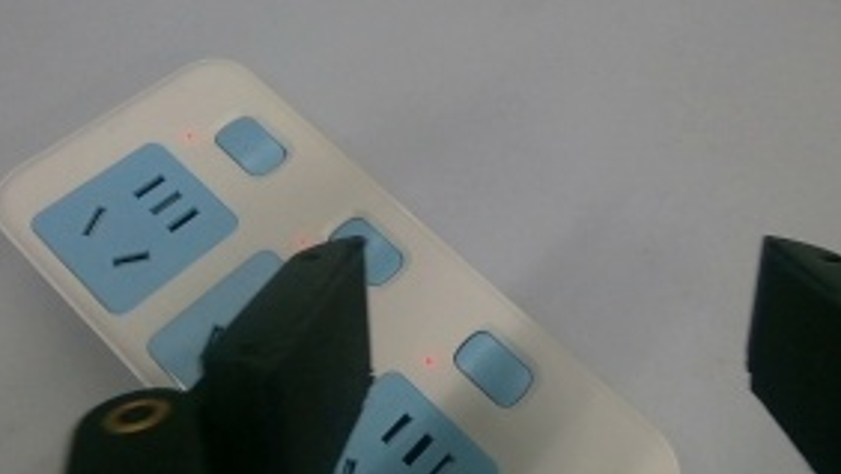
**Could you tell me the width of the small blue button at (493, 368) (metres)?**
0.012 m.

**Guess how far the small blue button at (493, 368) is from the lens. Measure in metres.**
0.155 m.

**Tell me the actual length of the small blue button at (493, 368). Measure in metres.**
0.019 m.

